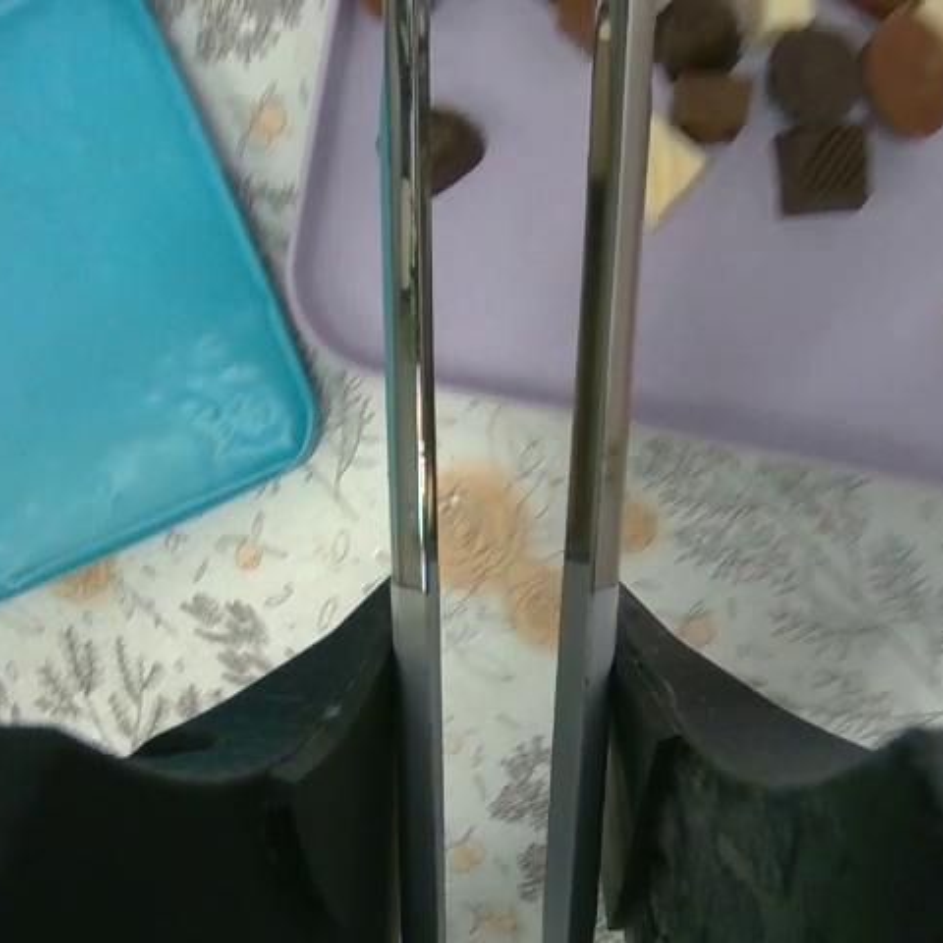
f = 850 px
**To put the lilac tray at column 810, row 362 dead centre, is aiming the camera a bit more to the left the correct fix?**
No

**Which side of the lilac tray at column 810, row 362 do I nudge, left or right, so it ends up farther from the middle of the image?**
Left

